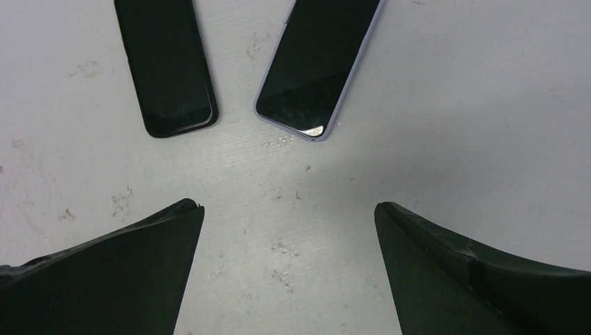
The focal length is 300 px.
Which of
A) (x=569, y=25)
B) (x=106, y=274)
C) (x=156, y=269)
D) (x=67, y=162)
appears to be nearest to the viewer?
(x=106, y=274)

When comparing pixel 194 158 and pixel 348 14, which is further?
pixel 194 158

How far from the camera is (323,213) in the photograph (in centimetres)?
29.5

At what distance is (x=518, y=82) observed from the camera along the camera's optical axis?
0.863ft

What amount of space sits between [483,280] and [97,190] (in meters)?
0.362

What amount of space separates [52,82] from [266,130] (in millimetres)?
240

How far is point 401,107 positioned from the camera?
0.277 metres

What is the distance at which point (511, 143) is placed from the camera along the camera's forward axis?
0.268 metres

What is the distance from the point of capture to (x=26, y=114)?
12.88 inches

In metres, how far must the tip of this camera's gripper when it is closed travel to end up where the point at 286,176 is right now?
0.147

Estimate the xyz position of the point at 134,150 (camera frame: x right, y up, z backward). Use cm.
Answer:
(-16.6, 1.7, -31.5)

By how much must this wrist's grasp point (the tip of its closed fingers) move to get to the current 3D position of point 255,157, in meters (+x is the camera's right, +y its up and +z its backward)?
(-0.034, 0.028, -0.150)

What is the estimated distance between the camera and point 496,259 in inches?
2.90

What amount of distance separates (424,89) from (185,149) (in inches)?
9.31

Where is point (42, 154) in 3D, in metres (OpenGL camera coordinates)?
(-0.276, 0.014, -0.329)

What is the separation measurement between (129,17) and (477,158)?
35.7 centimetres

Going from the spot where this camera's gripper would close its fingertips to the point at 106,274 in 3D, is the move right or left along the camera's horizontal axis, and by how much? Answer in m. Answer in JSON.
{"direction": "left", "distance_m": 0.042}

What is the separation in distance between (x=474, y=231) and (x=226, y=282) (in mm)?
247

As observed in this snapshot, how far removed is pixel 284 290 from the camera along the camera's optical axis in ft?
1.004

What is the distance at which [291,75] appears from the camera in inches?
10.84

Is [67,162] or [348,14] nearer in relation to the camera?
[348,14]

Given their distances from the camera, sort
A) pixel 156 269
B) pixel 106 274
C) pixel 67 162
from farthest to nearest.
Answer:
pixel 67 162 → pixel 156 269 → pixel 106 274

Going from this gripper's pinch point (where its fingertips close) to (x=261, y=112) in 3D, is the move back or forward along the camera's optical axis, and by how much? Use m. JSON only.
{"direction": "forward", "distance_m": 0.133}

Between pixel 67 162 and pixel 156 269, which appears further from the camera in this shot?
pixel 67 162

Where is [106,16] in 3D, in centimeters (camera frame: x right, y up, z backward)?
(-19.2, 15.4, -30.7)

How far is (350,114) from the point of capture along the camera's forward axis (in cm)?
28.4

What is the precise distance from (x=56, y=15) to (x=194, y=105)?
0.604 ft
